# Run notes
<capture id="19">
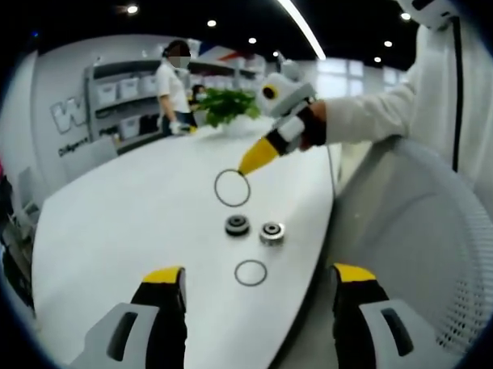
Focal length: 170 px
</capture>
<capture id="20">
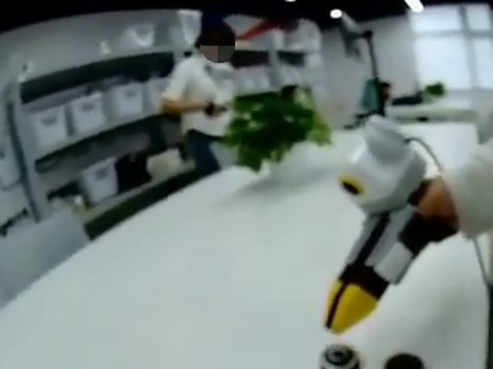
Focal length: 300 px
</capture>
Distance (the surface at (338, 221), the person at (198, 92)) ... 159.2 cm.
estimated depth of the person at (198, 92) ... 194.9 cm.
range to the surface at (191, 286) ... 52.5 cm.
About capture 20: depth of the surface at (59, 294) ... 68.6 cm.
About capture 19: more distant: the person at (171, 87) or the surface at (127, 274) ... The person at (171, 87).
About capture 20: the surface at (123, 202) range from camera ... 264.9 cm.
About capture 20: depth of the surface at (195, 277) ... 55.5 cm.
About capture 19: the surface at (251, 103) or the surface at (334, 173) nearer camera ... The surface at (334, 173).
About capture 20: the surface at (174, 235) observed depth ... 82.6 cm.
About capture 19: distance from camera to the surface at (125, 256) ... 23.4 cm.
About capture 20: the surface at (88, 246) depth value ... 101.2 cm.
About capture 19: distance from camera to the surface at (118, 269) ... 20.5 cm.
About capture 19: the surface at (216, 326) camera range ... 14.6 cm.
